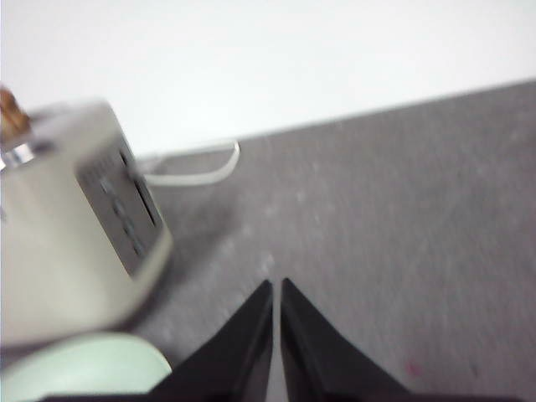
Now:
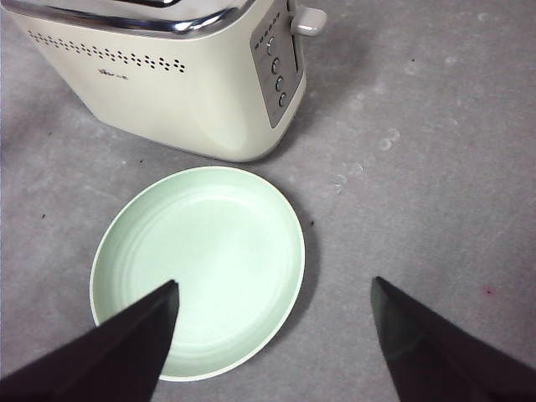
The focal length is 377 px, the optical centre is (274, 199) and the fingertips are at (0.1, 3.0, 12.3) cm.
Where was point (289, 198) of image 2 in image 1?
[164, 352]
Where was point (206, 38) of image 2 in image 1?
[26, 175]
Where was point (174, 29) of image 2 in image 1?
out of view
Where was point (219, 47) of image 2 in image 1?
[43, 183]
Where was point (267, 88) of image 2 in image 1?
[111, 228]
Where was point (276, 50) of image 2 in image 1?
[116, 192]
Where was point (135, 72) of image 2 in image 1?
out of view
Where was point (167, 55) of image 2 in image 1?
out of view
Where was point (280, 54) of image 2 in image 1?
[123, 198]
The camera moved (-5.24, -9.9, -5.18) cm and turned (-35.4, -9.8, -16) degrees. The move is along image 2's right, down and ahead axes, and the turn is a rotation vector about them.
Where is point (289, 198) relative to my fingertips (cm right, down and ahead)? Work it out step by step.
Match in image 1: (164, 352)
Lens distortion: small
Corrected for the turn = (164, 352) rotated by (35.4, 9.8, 16) degrees = (231, 86)
Parallax in y = 86 - 198 = -112 px
Pixels from centre = 86 - 199 = -113 px
Depth = (focal length · move down - pixels from centre · move ahead) / parallax = (377 · (-9.9) - (-113) · (-5.18)) / (-112) = (-3732.3 - 585.34) / (-112) = -4317.64 / (-112) = 38.6 cm
Right of the camera = (x - centre x) · depth / focal length = (289 - 274) · 38.6 / 377 = 1.5 cm
Down from the camera = (y - centre y) · depth / focal length = (198 - 199) · 38.6 / 377 = -0.1 cm
From the fingertips = (right, down, depth) - fingertips = (1.5, -0.1, 38.6) - (0.1, 3.0, 12.3) = (1.4, -3.1, 26.3) cm
Between the fingers? no
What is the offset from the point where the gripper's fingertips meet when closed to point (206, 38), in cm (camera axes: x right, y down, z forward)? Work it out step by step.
Match in image 1: (26, 175)
Lens distortion: small
Corrected for the turn = (26, 175) rotated by (35.4, 9.8, 16) degrees = (102, -170)
Parallax in y = -170 - 38 = -208 px
Pixels from centre = -170 - 199 = -369 px
Depth = (focal length · move down - pixels from centre · move ahead) / parallax = (377 · (-9.9) - (-369) · (-5.18)) / (-208) = (-3732.3 - 1911.42) / (-208) = -5643.72 / (-208) = 27.1 cm
Right of the camera = (x - centre x) · depth / focal length = (206 - 274) · 27.1 / 377 = -4.9 cm
Down from the camera = (y - centre y) · depth / focal length = (38 - 199) · 27.1 / 377 = -11.6 cm
From the fingertips = (right, down, depth) - fingertips = (-4.9, -11.6, 27.1) - (0.1, 3.0, 12.3) = (-5.0, -14.6, 14.8) cm
Between the fingers? no
